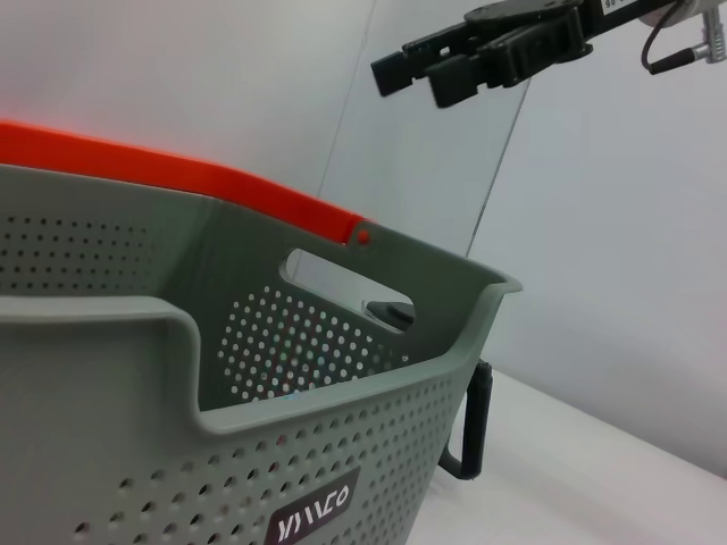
distance camera point (x=225, y=186)
(in centimetres) A rough figure will do. Return JSON.
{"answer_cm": 50}
Estimate the distance between the camera and point (x=439, y=258). (in centimetres) A rough figure will do. Return JSON.
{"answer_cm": 43}
checking depth order, point (x=297, y=304) or point (x=529, y=139) nearer the camera? Return JSON.
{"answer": "point (x=297, y=304)"}
Is point (x=351, y=288) nearer to the camera than point (x=161, y=292), or the other way round? Return JSON.
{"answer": "point (x=161, y=292)"}
I'd like the distance from the camera to point (x=290, y=399). (in centimetres) A rough figure will do. Return JSON.
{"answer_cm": 22}
Give me the direct distance from point (x=225, y=186) to point (x=351, y=288). (in centimetres) A rough figure will do. Return JSON.
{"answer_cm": 26}
